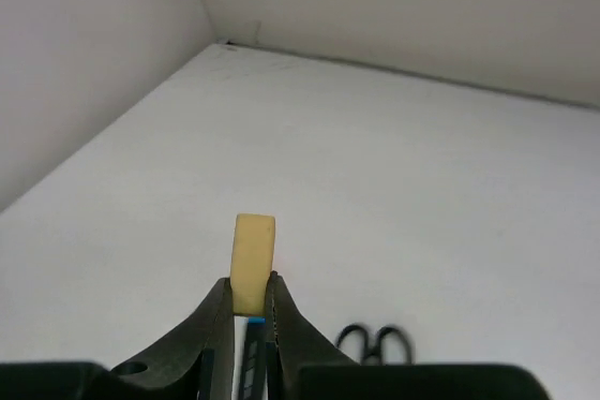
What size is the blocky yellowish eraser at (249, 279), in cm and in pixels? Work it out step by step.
True span ~ 3.3 cm
Endpoints: (245, 316), (257, 214)
Span in pixels = sqrt((257 - 245)**2 + (316 - 214)**2) = 103 px
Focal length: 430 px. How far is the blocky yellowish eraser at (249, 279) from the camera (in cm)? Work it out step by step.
Depth = focal length * true span / span in pixels = 430 * 3.3 / 103 = 13.8 cm
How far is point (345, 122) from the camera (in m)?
0.552
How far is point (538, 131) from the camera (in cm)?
46.3
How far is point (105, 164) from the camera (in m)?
0.623
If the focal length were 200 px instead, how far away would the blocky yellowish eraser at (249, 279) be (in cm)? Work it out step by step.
Depth = focal length * true span / span in pixels = 200 * 3.3 / 103 = 6.4 cm
